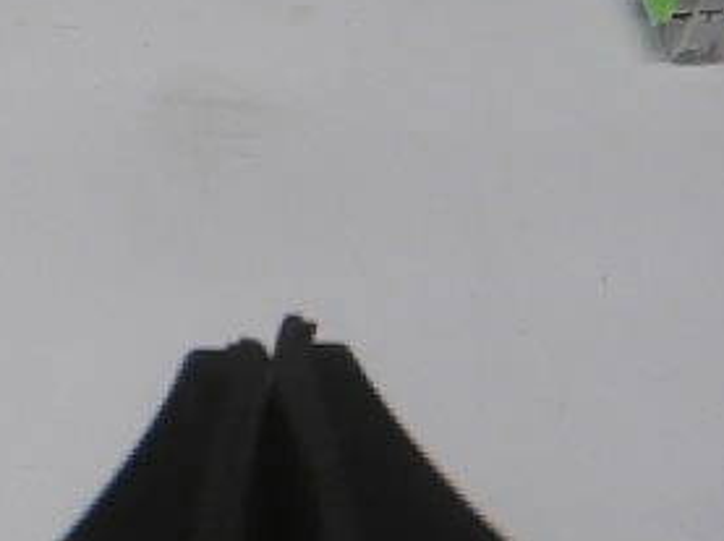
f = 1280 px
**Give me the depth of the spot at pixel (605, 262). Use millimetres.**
397

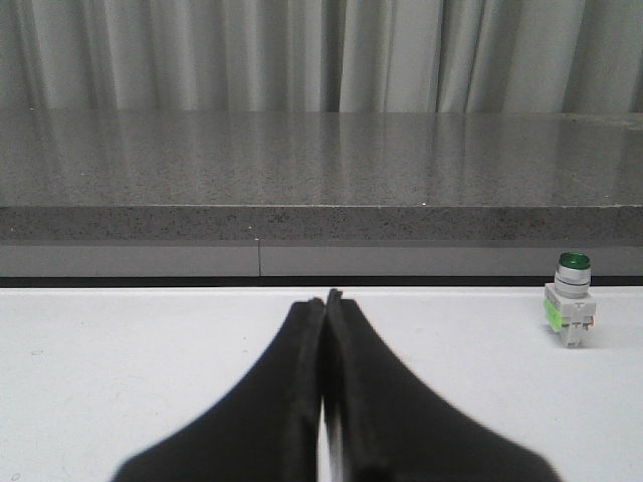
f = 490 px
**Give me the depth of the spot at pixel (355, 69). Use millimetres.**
1074

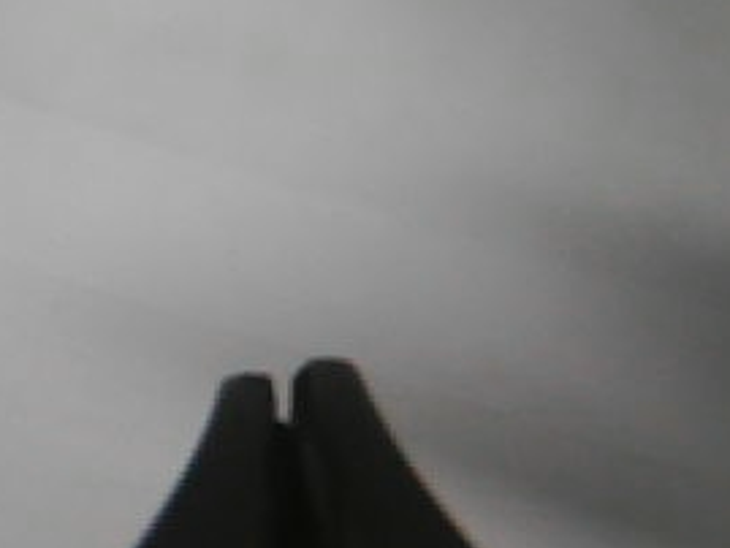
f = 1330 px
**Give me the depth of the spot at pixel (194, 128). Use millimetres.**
238

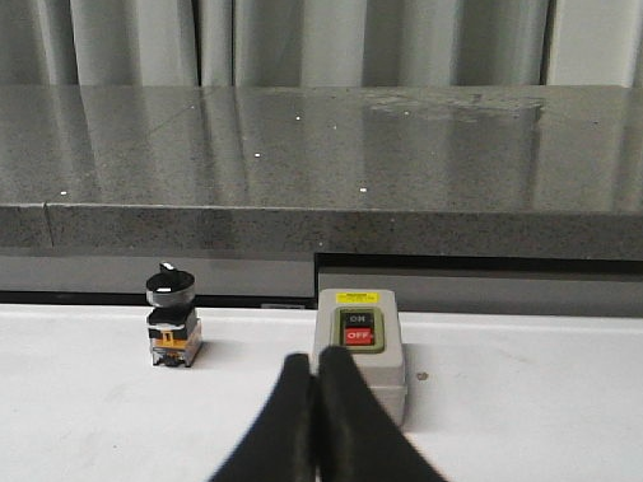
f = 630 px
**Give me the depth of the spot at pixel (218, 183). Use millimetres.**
568

